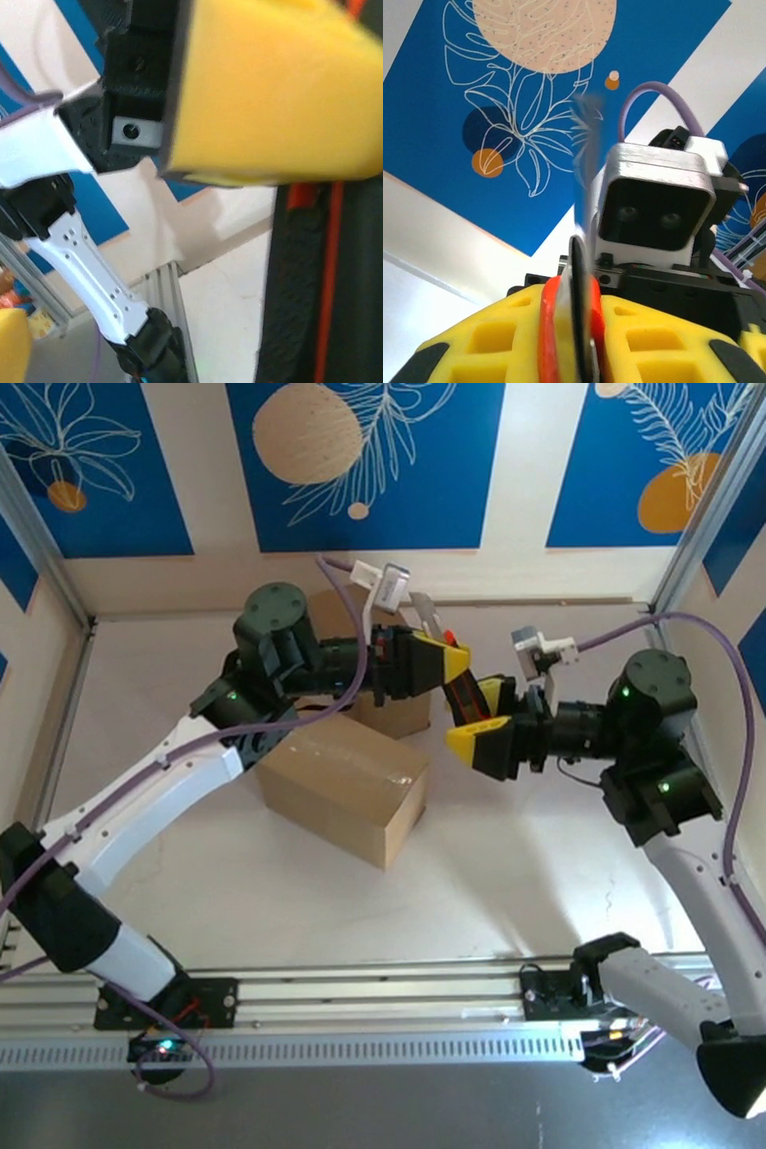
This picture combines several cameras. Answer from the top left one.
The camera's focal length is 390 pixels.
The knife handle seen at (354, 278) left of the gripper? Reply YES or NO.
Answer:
NO
